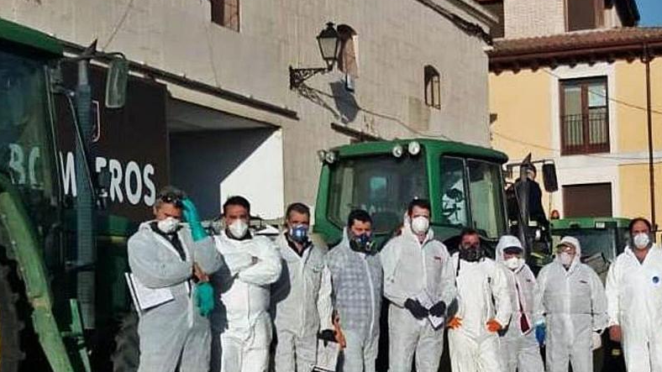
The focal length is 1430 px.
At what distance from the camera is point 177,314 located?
370 inches

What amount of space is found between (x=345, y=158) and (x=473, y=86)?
1697 centimetres

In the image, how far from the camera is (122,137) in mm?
17658

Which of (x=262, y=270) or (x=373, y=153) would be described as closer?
(x=262, y=270)

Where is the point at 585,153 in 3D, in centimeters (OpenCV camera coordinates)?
(692, -89, 3885)

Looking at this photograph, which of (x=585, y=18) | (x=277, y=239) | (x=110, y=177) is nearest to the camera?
(x=277, y=239)

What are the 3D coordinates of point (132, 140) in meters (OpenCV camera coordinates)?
(-2.49, -0.57, 17.89)

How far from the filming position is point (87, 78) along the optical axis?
9677mm

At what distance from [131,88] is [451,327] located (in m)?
7.18

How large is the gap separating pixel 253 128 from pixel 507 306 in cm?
1042

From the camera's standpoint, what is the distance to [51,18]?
1633 centimetres

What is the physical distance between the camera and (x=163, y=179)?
61.9 feet

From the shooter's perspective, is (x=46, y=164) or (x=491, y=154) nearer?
(x=46, y=164)

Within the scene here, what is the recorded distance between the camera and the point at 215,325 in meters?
9.94

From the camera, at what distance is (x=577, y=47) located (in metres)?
38.2

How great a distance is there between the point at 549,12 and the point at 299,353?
3078 centimetres

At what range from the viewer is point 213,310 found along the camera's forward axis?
390 inches

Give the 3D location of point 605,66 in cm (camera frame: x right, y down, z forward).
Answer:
(742, -323, 3863)

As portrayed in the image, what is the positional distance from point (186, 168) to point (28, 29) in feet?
43.2

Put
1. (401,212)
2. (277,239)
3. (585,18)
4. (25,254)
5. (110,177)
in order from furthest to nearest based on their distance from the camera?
1. (585,18)
2. (110,177)
3. (401,212)
4. (277,239)
5. (25,254)

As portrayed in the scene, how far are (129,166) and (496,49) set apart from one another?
22296 millimetres

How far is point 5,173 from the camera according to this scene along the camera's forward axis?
29.2 feet

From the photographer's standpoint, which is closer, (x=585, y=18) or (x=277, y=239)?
(x=277, y=239)
